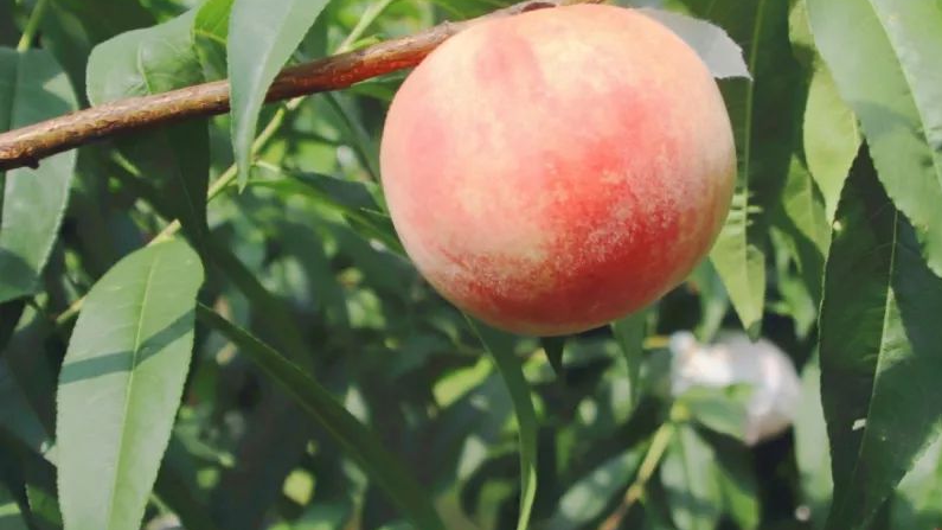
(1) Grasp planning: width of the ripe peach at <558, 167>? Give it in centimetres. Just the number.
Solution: 7.8
